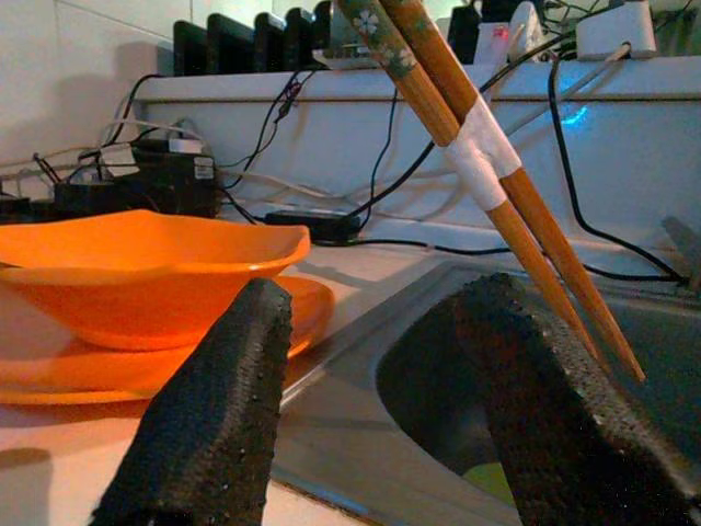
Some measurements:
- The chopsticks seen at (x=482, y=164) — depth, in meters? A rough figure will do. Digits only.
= 0.10
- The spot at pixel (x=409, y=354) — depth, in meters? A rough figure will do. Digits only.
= 0.33
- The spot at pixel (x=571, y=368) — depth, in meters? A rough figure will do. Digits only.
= 0.06
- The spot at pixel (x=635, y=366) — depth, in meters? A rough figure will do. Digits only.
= 0.15
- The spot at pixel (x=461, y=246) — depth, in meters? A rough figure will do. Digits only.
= 0.58
